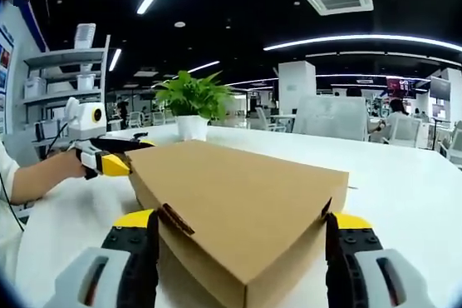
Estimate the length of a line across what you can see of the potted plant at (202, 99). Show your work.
True size: about 26.6 cm
Edges: (175, 116), (225, 85)
Apparent size = sqrt((225 - 175)^2 + (116 - 85)^2) = 59 px
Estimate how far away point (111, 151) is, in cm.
26.7
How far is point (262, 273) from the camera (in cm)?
6.0
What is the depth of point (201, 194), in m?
0.129
